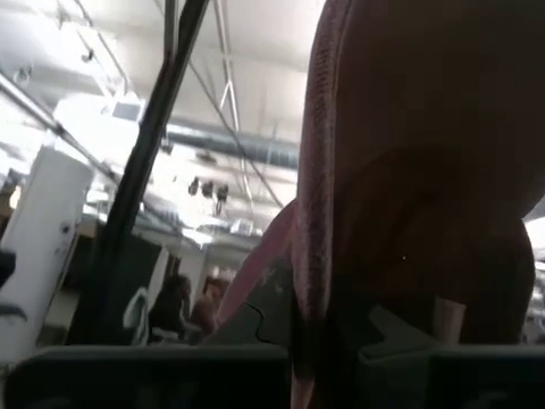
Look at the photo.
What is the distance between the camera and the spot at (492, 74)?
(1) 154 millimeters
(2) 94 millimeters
1
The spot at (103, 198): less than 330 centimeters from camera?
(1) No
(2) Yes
1
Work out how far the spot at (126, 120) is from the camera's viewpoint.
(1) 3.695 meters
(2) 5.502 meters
1
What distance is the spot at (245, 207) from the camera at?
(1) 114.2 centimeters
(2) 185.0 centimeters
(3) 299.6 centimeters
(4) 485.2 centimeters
4
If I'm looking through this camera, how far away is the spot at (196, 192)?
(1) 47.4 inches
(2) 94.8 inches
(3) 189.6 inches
3
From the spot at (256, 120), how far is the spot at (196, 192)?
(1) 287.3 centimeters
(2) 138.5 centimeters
2
